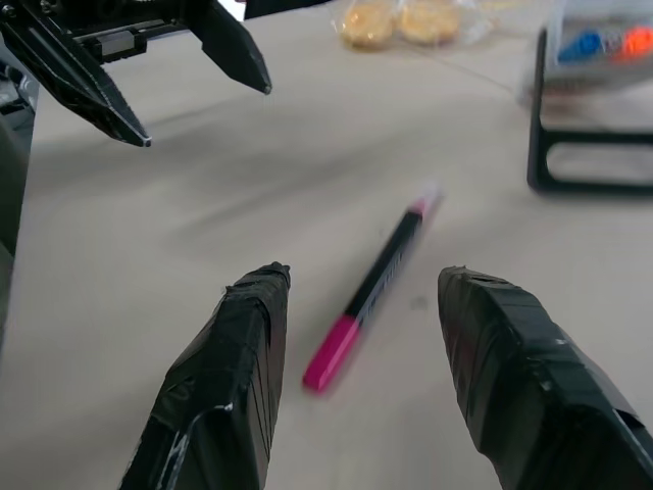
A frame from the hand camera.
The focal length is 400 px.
Of the pen at pixel (378, 285) and pixel (36, 174), the more distant from the viewpoint is pixel (36, 174).
From the lens, pixel (167, 379) is about 6 cm away.
Out of pixel (353, 458) and pixel (239, 185), closest to the camera is pixel (353, 458).
Pixel (565, 189) is farther from the camera than pixel (248, 328) by 15 cm.
From the lens, pixel (543, 200) is about 22 cm away.
The distance separating pixel (36, 174) and the pen at pixel (378, 285) is roughly 27 cm.
